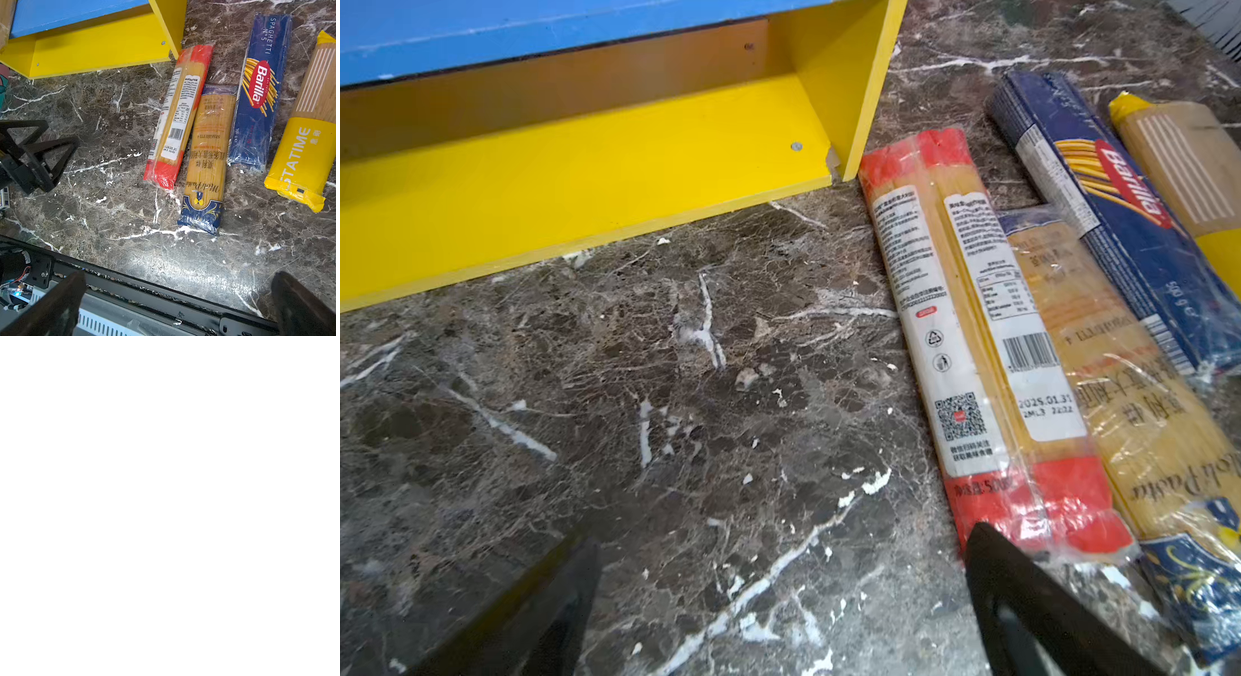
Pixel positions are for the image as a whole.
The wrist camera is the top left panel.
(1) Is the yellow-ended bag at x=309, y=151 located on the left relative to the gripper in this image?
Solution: no
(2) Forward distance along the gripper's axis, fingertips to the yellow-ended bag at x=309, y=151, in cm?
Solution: Around 22.0 cm forward.
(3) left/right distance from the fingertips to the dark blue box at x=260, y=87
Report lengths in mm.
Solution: Just about 147 mm to the right.
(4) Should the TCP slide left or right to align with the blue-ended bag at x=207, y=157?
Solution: That's right.
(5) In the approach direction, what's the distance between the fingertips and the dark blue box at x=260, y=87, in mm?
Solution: 289 mm.
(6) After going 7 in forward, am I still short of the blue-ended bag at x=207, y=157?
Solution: yes
